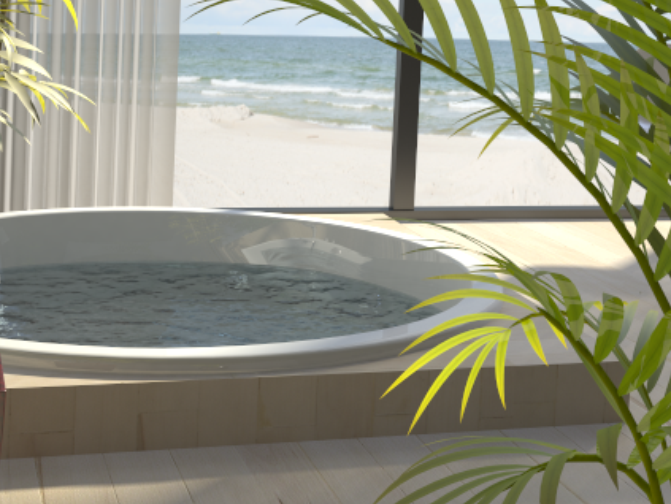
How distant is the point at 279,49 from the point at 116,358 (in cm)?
1274

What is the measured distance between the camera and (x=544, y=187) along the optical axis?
616 inches

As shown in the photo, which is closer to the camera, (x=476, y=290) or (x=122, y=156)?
(x=476, y=290)

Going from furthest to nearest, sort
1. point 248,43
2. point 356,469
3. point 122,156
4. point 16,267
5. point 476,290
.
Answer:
point 248,43 → point 122,156 → point 16,267 → point 356,469 → point 476,290

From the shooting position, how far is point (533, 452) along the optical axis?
111 cm

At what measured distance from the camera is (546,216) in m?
5.12

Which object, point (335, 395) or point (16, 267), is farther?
point (16, 267)

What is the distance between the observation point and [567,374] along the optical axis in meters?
2.81

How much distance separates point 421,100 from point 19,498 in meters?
13.3

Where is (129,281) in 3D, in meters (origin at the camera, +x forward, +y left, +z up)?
(3.82, 0.55, -0.07)

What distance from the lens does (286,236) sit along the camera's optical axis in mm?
4059

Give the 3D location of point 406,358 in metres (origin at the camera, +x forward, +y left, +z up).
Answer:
(2.79, -0.14, -0.21)

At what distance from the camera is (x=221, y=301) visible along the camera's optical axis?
363cm

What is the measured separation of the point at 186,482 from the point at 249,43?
42.3ft

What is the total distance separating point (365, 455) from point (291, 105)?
12811 mm

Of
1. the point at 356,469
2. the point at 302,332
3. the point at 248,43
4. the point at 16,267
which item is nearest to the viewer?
the point at 356,469

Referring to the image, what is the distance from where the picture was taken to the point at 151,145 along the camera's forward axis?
462 cm

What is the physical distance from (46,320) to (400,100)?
6.22 feet

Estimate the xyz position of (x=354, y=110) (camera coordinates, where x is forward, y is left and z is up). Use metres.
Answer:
(15.37, -0.21, 1.55)

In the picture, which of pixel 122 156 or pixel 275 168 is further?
pixel 275 168

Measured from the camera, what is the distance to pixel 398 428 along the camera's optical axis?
2729mm

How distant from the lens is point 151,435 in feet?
8.53

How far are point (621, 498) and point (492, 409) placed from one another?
0.39 meters
